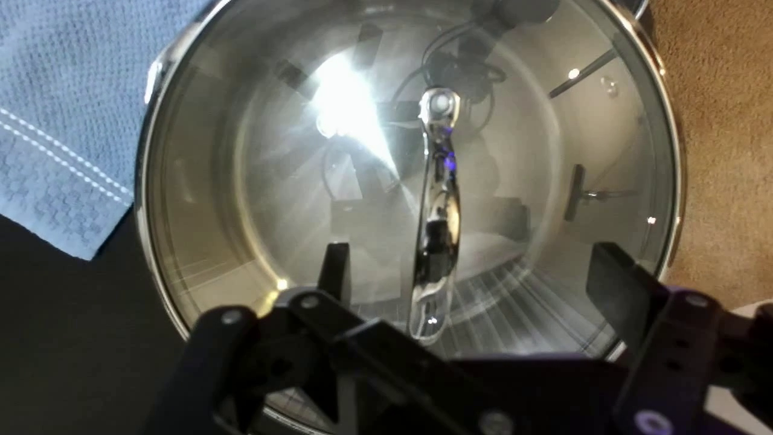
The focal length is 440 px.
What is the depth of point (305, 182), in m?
0.315
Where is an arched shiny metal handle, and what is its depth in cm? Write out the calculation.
Pixel: (440, 211)
Endpoints: (419, 214), (461, 217)
Apparent span = √((461 - 419)² + (217 - 214)²) = 42 px
Physical span ≈ 1.5 cm
Depth = focal length × physical span / apparent span = 440 × 1.5 / 42 = 15.7 cm
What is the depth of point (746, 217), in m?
1.111
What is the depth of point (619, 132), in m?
0.241
